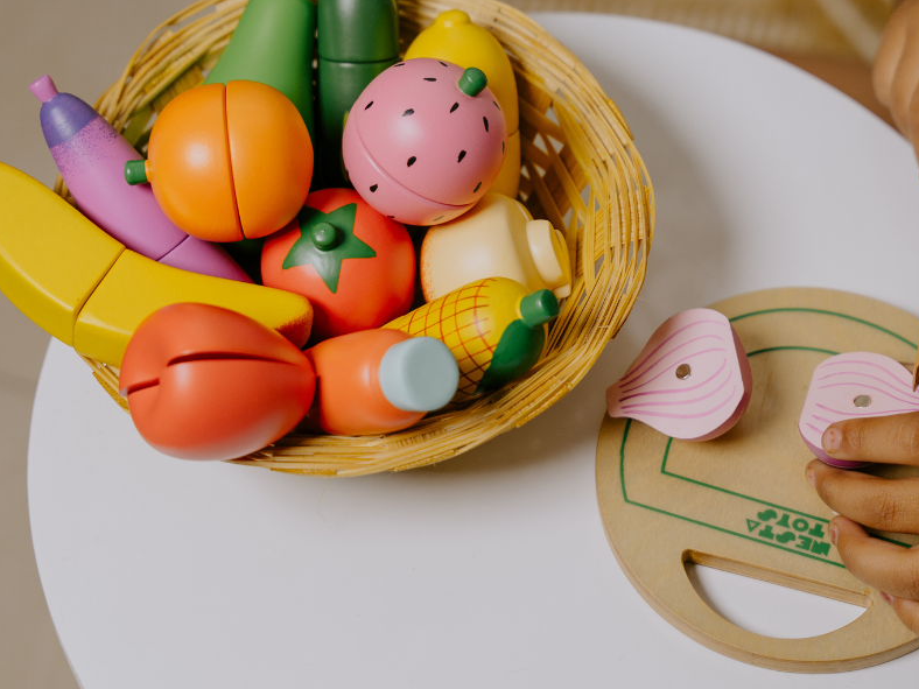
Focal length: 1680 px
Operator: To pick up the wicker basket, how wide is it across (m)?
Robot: 0.226
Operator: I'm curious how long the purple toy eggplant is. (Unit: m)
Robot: 0.112
